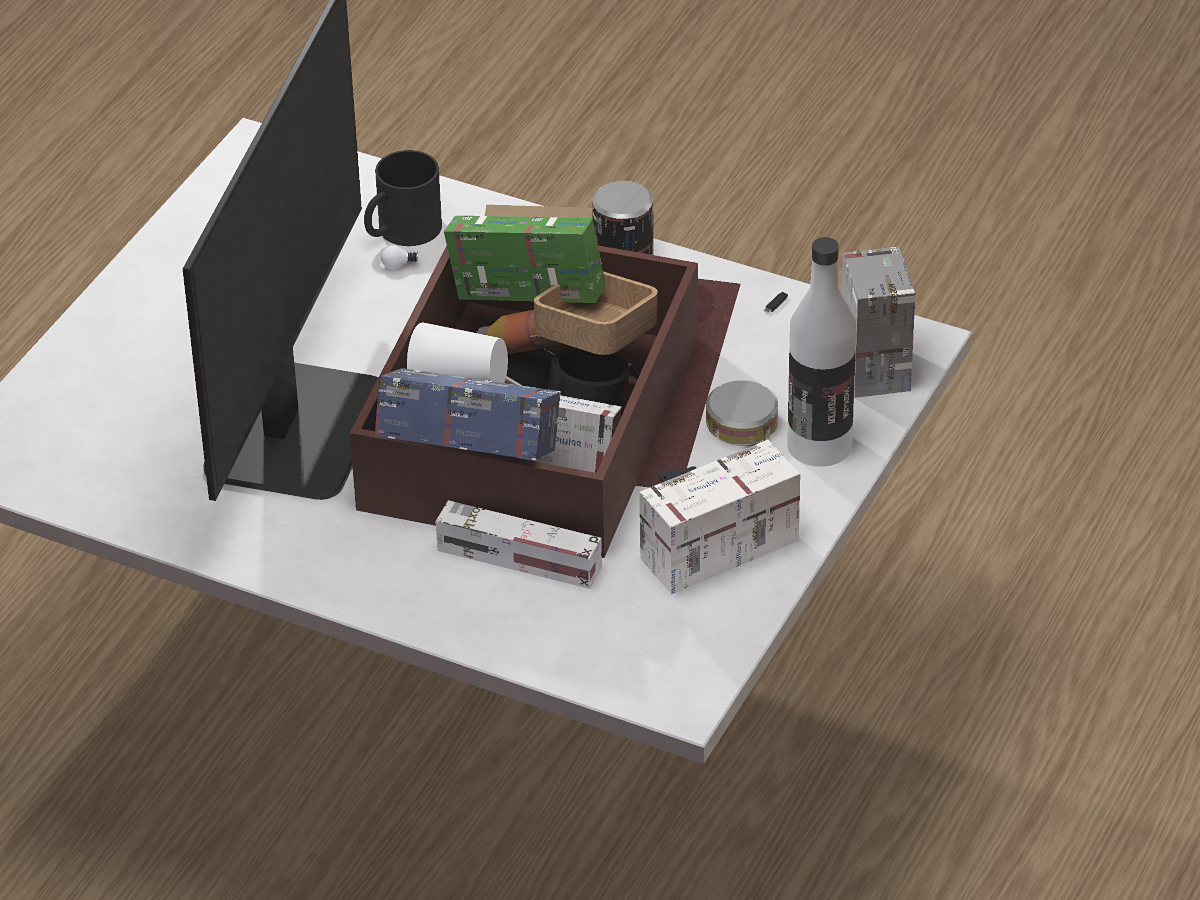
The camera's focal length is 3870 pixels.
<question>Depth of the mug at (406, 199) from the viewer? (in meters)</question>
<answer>4.79 m</answer>
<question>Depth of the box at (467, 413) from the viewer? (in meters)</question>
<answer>4.36 m</answer>
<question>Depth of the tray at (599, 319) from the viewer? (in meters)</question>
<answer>4.58 m</answer>
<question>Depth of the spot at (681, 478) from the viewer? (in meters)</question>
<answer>4.35 m</answer>
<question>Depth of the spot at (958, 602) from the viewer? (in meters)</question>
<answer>5.25 m</answer>
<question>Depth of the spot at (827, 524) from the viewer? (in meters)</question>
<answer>4.45 m</answer>
